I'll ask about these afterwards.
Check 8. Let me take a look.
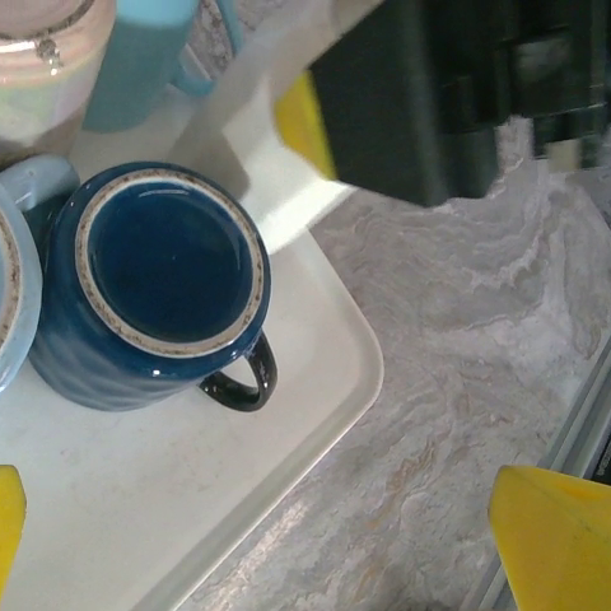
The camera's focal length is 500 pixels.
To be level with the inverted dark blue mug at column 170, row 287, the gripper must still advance ninety-one millimetres.
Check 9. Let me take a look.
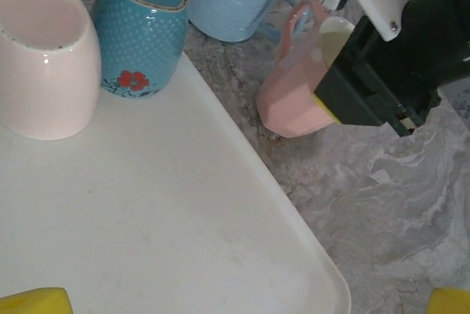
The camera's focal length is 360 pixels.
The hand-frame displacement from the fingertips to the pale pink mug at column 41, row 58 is one hundred nineteen millimetres left, forty-five millimetres up and one hundred forty-one millimetres forward.
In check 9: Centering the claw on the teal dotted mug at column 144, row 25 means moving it seventy-four millimetres left and fifty-nine millimetres up.
